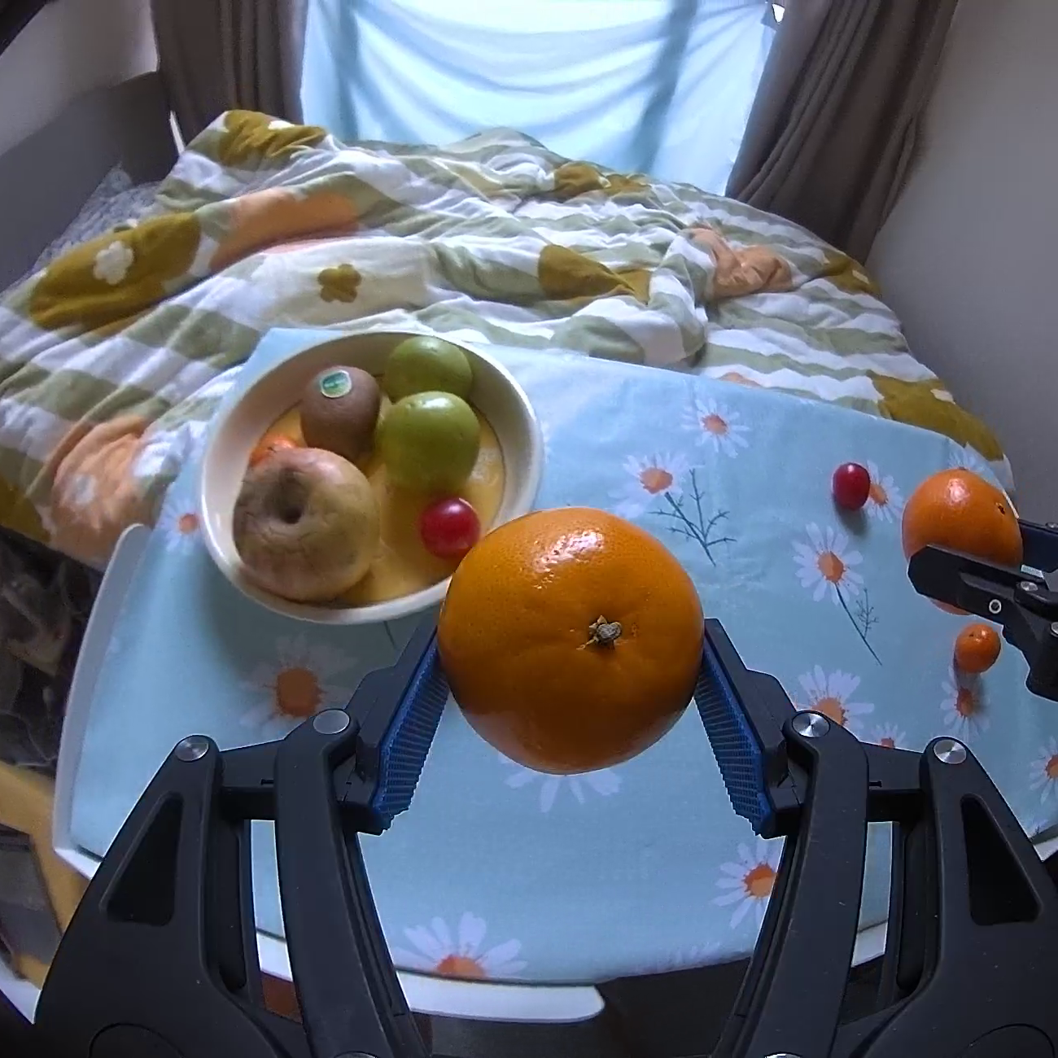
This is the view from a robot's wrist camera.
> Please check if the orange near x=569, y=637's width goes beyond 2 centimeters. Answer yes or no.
yes
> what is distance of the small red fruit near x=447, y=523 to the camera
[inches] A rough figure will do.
9 inches
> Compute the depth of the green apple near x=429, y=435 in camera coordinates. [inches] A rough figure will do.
10 inches
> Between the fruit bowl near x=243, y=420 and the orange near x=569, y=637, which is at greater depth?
the fruit bowl
